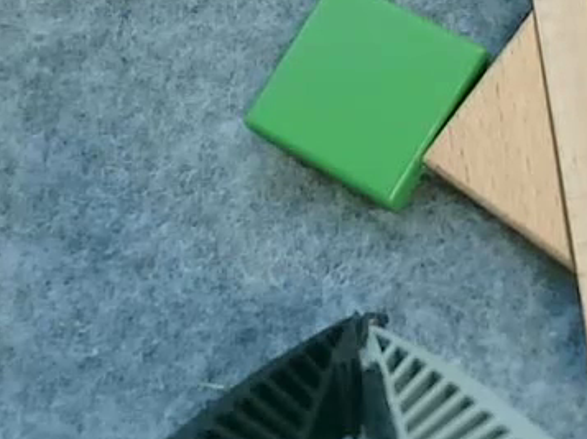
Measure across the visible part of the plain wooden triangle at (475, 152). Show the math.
Physical size ≈ 2.4 cm
Endpoints: (424, 161), (553, 141)
Apparent size = √((553 − 424)² + (161 − 141)²) = 131 px
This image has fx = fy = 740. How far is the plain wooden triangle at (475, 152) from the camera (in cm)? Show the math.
Distance = focal length × physical size ÷ apparent size = 740 × 2.4 ÷ 131 = 13.6 cm
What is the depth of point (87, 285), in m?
0.17
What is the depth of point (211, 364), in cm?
15.5
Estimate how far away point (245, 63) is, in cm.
16.6
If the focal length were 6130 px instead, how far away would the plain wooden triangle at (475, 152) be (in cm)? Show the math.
Distance = focal length × physical size ÷ apparent size = 6130 × 2.4 ÷ 131 = 112.3 cm
